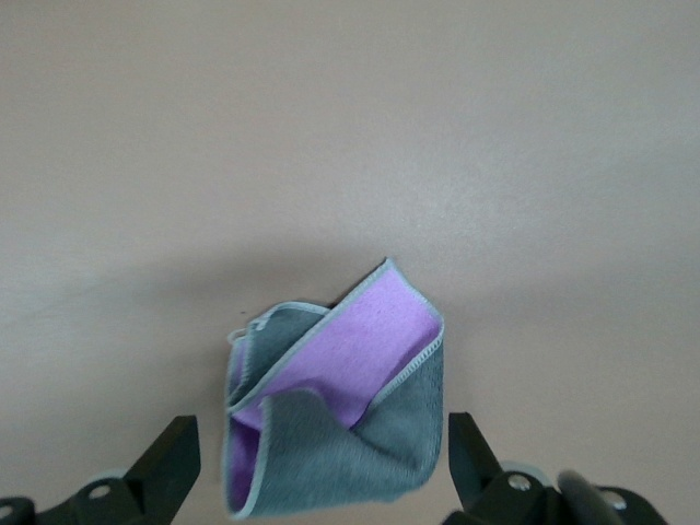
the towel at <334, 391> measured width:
14.5 cm
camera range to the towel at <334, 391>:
28.1 cm
